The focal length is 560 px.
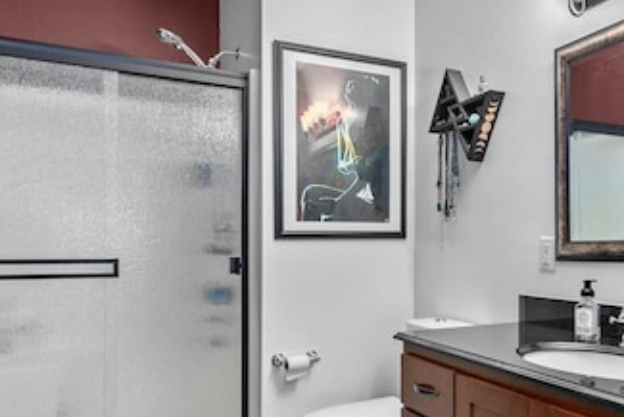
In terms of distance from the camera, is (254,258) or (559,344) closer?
(559,344)

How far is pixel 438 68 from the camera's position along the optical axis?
2.61m

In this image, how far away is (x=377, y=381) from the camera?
266 centimetres

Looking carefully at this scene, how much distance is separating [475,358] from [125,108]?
5.94 feet

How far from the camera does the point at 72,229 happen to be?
7.79 feet

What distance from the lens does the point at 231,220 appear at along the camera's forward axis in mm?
2614

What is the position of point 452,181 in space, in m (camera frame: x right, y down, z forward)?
(0.63, -0.12, 2.45)

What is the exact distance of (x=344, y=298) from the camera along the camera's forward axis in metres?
2.63

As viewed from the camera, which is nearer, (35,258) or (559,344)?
(559,344)

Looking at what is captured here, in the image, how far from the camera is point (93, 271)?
2.39 m

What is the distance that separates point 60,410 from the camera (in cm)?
232

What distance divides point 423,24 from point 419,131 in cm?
52

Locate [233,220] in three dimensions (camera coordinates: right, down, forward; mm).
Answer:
(-345, 59, 2615)

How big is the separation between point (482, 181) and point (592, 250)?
0.65 meters

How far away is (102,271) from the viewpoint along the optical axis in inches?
94.6

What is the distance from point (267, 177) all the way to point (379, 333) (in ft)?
3.03

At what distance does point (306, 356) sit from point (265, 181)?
0.80 m

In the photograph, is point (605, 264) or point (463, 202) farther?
point (463, 202)

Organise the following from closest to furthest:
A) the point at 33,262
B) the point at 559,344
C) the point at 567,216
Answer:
the point at 559,344 < the point at 567,216 < the point at 33,262

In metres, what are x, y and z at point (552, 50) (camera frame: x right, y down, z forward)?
(0.86, -0.56, 1.93)

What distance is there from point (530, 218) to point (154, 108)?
64.3 inches

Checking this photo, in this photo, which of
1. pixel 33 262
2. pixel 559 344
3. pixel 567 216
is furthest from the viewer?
pixel 33 262

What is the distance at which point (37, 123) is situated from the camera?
92.6 inches
